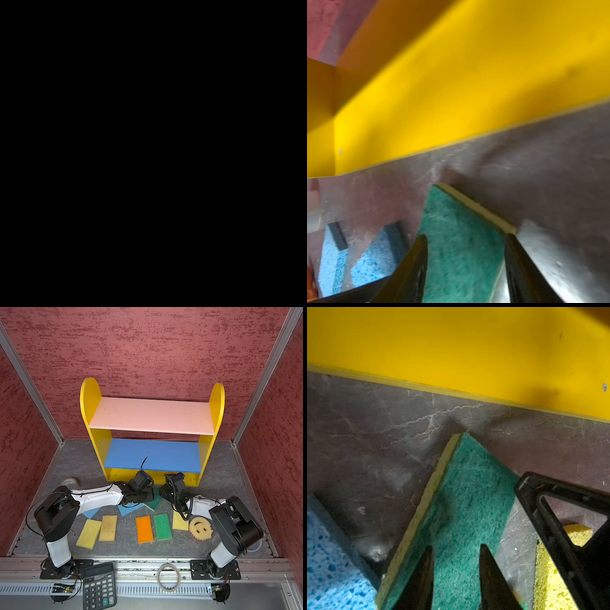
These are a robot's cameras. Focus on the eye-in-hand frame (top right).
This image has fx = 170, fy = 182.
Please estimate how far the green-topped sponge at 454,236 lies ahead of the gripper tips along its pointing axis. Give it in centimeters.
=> The green-topped sponge at 454,236 is 1.8 cm ahead.
